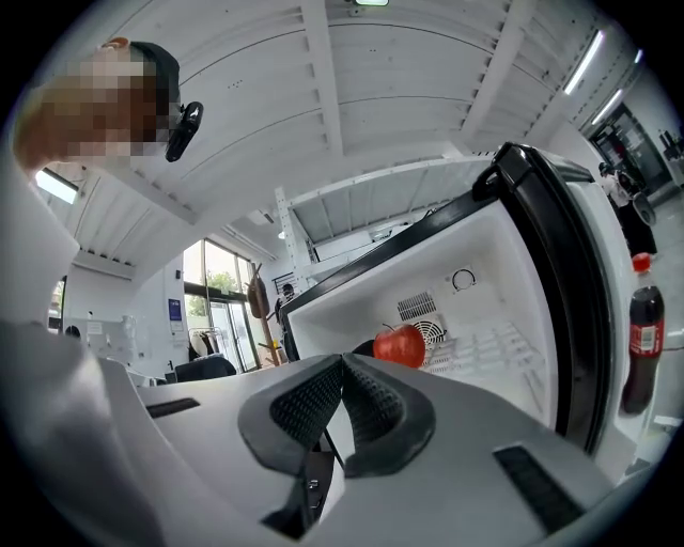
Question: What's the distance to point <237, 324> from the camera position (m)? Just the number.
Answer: 4.438

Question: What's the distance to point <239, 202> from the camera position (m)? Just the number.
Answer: 1.540

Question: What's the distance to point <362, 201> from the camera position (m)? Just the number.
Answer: 1.033

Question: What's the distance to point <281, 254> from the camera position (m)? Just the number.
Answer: 6.651

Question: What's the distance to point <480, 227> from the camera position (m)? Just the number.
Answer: 0.132

